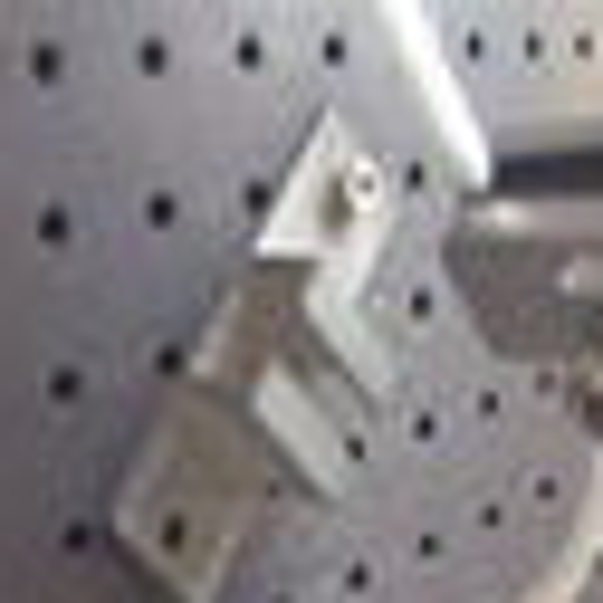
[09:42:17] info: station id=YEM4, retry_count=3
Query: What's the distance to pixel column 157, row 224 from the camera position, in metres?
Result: 0.225 metres
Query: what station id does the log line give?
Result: the station id is YEM4.
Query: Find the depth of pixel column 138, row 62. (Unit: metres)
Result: 0.213 metres
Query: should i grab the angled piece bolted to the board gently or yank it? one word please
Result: gently
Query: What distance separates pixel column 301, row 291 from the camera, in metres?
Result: 0.204 metres
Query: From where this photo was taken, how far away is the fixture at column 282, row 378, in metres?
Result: 0.201 metres
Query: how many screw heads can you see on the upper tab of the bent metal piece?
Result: just one
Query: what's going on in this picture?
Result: a blurry close-up of a bent, pale grey metal bracket fixed to a grey board full of holes, with part of another grey piece on the right.
